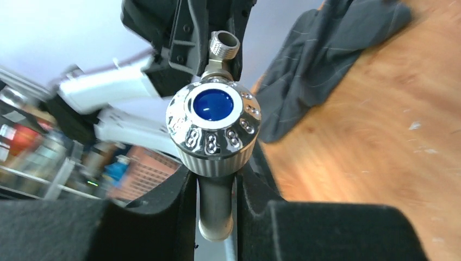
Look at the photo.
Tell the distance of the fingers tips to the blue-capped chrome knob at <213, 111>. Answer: Around 2.5 in.
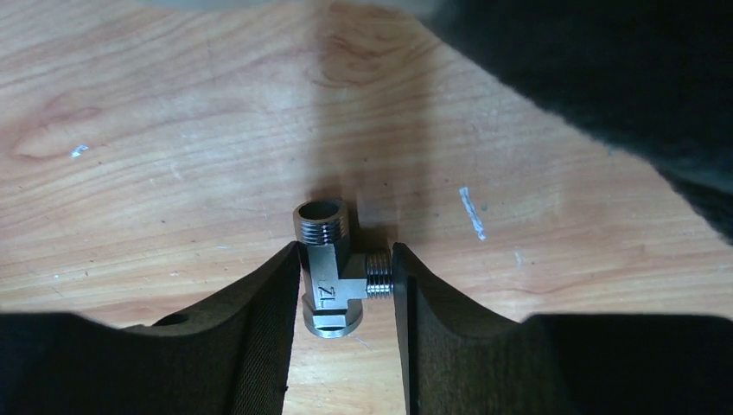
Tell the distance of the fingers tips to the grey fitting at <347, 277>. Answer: Around 0.4 in.
